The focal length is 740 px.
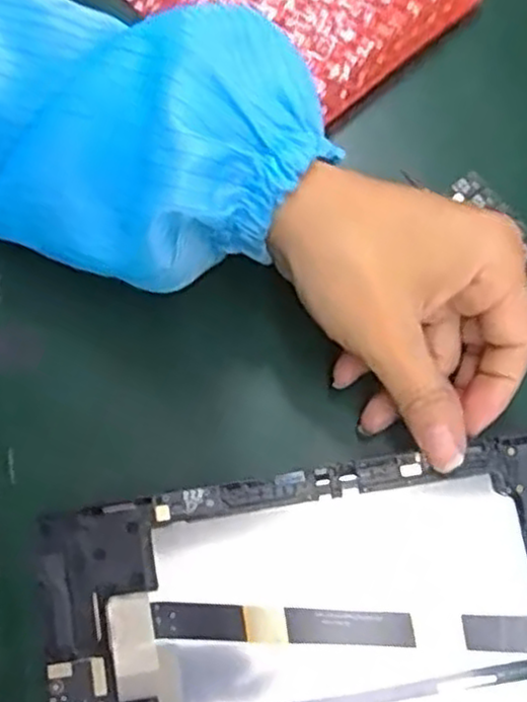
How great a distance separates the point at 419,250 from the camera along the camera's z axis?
0.26 meters

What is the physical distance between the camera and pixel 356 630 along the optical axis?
254 mm

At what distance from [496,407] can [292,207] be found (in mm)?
105

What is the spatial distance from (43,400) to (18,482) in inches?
1.46

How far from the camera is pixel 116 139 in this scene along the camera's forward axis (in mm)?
275

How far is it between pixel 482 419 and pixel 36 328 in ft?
0.63

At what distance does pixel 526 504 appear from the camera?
27.0 centimetres

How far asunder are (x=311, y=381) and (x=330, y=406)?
0.01 meters

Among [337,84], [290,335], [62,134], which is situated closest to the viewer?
[62,134]

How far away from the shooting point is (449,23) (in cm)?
37.4

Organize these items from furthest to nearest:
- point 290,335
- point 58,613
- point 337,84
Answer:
point 337,84, point 290,335, point 58,613

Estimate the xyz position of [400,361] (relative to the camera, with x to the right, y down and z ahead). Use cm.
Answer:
(4.9, 0.6, 26.7)

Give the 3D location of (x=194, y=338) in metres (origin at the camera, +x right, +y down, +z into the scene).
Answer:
(-0.029, -0.002, 0.324)

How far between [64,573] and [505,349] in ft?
0.60

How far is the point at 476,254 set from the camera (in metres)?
0.27

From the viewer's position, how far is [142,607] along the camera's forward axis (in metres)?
0.26

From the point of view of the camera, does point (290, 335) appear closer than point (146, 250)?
No

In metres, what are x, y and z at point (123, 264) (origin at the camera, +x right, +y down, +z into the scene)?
(-0.054, -0.030, 0.300)

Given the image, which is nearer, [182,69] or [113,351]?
[182,69]

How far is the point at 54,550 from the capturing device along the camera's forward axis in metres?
0.27

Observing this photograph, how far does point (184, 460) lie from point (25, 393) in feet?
0.24

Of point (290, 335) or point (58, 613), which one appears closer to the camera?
point (58, 613)

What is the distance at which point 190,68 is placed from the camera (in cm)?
26.6
